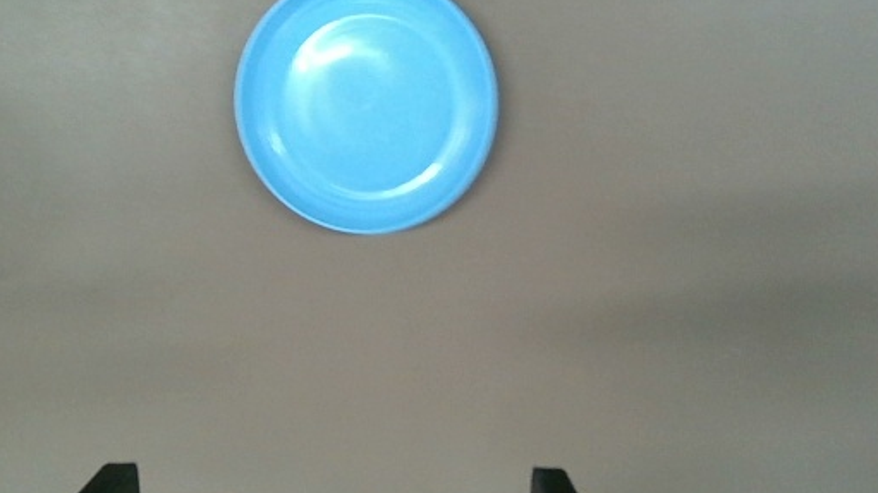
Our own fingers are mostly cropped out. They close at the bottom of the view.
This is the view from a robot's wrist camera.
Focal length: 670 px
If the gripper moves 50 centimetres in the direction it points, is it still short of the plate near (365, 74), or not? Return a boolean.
False
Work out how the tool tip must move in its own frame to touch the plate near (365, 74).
0.2 centimetres left, then 14.7 centimetres up, then 38.3 centimetres forward
